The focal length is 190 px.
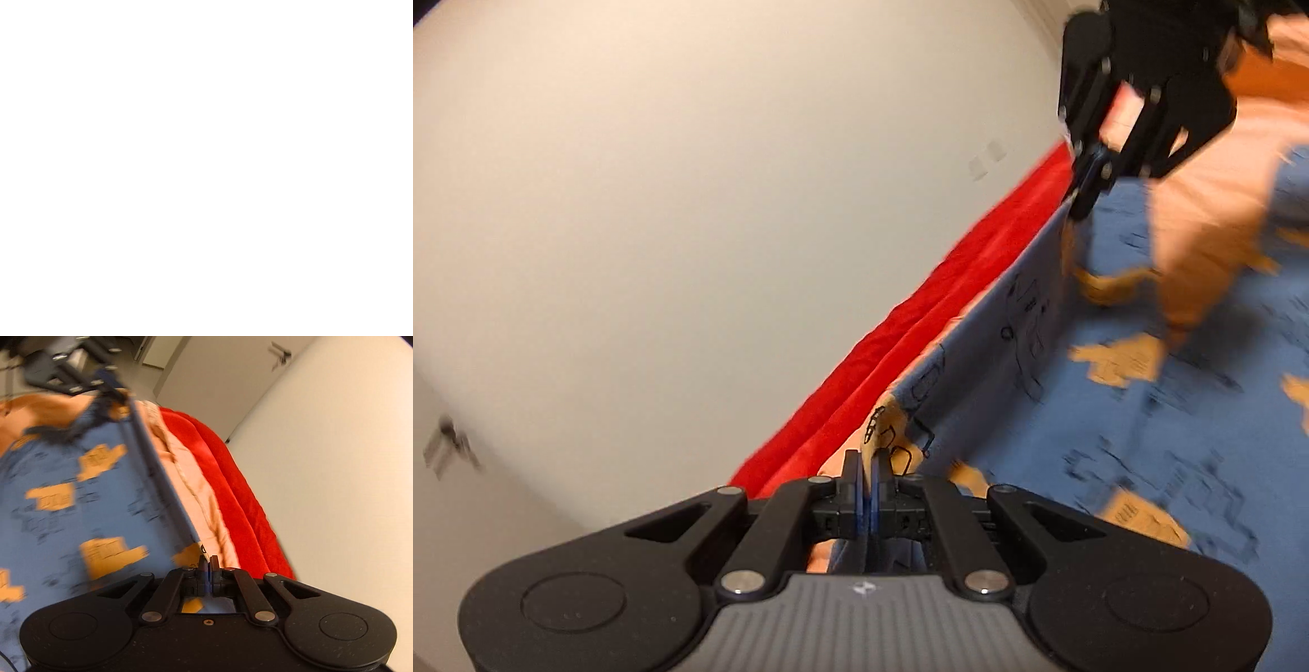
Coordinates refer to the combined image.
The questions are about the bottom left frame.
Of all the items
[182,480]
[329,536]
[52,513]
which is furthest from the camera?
[329,536]

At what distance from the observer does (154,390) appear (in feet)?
5.371

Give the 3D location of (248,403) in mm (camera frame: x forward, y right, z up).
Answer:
(1277, 288, 836)

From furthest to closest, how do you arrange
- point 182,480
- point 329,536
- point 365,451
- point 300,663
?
1. point 329,536
2. point 365,451
3. point 182,480
4. point 300,663

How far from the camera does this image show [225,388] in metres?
1.270

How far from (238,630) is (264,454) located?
1.383 metres

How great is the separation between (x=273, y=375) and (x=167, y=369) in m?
1.017

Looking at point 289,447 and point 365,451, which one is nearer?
point 365,451

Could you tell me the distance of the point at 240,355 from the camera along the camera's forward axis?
1.067 meters

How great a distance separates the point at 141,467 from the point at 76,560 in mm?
158

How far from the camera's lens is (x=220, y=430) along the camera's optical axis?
1.505 meters

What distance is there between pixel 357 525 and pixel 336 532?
0.457 feet

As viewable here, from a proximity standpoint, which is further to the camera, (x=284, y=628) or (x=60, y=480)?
(x=60, y=480)

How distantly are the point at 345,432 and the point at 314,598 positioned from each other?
1181 millimetres

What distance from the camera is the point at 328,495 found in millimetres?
979

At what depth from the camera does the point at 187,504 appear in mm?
302

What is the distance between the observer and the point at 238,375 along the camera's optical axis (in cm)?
117.0

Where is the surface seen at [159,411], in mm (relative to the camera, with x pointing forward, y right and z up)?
(401, -122, 243)

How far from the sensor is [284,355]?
0.940 meters

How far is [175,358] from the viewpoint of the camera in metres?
1.335

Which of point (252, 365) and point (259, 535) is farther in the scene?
point (252, 365)

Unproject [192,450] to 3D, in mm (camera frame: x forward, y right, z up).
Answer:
(385, -37, 132)

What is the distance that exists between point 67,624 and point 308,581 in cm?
134.2
